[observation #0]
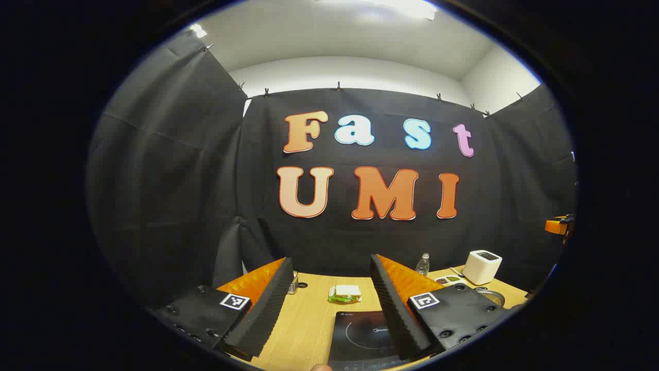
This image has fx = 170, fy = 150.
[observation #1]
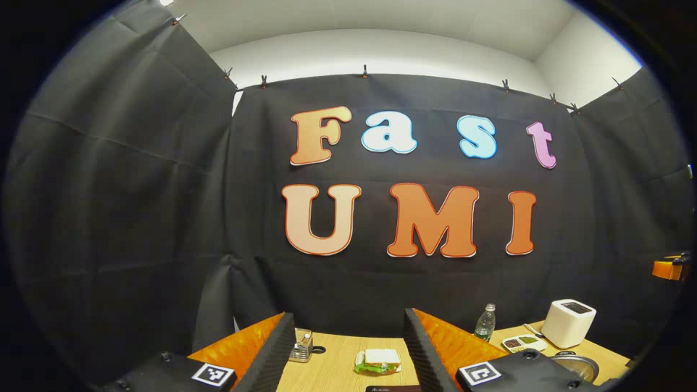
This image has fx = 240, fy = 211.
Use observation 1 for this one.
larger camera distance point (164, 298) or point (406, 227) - point (406, 227)
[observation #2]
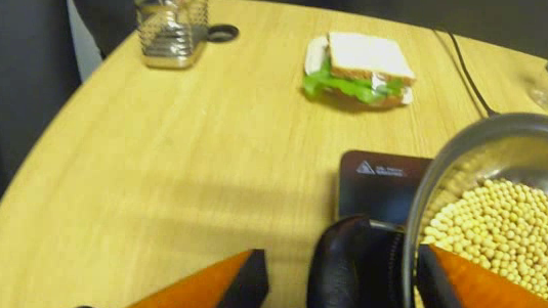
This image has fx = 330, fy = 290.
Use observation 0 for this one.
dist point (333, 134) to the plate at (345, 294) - 96.9 centimetres
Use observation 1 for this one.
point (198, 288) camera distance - 72.8 centimetres
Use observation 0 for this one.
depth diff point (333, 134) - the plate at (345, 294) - 43.5 centimetres
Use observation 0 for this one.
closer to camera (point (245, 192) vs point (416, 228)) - point (416, 228)
